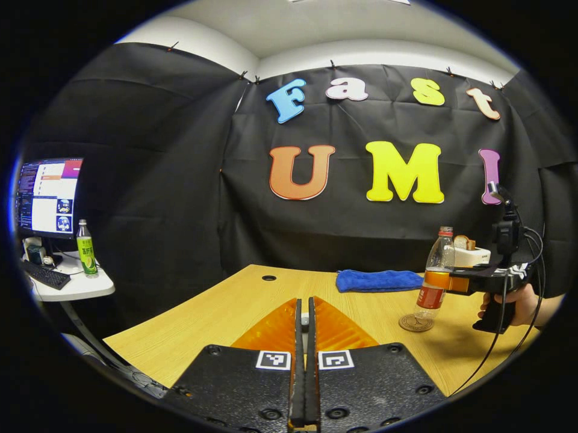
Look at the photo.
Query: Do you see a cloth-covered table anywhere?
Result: No.
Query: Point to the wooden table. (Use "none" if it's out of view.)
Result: x=212, y=313
